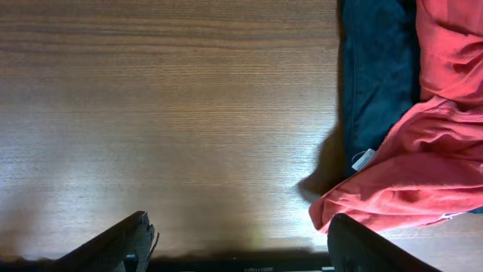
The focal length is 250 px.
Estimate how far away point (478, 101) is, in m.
0.246
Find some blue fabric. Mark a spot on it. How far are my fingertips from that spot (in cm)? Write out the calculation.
Where the fingertips would meet: pixel (238, 225), depth ~ 9.5 cm
Blue fabric: pixel (381, 88), depth ~ 26.6 cm
Ahead = object depth - fingertip depth = 26.6 - 9.5 = 17.1 cm
Right of the fingertips ~ 15.6 cm
Down from the fingertips ~ -8.6 cm
Total distance = sqrt(ahead**2 + right**2 + down**2) = sqrt(17.1**2 + 15.6**2 + (-8.6)**2) = 24.7 cm
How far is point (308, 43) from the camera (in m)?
0.276
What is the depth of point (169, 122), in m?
0.308
